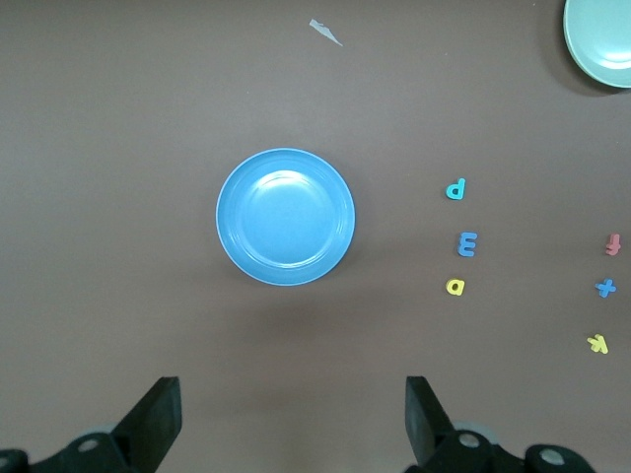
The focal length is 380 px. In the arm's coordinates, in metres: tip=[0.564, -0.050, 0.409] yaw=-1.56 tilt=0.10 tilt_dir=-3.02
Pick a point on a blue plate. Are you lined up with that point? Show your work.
Blue plate: at (286, 209)
Where the gripper would land: (308, 230)
Offset right in the image ≈ -0.032 m
Offset up in the image ≈ 0.033 m
Image right, in the arm's axes = (cos(yaw), sin(yaw)) = (cos(-1.56), sin(-1.56)) = (0.011, -1.000)
Image up, in the arm's axes = (-sin(yaw), cos(yaw)) = (1.000, 0.011)
Move = offset right × image right + offset up × image up = -0.032 × (0.011, -1.000) + 0.033 × (1.000, 0.011) = (0.033, 0.032) m
Target = tip + move = (0.564, -0.050) + (0.033, 0.032) = (0.597, -0.018) m
Length of the move = √(0.033² + 0.032²) = 0.046 m
Lined up (within 0.02 m)? 0.046 ≥ 0.02, so no
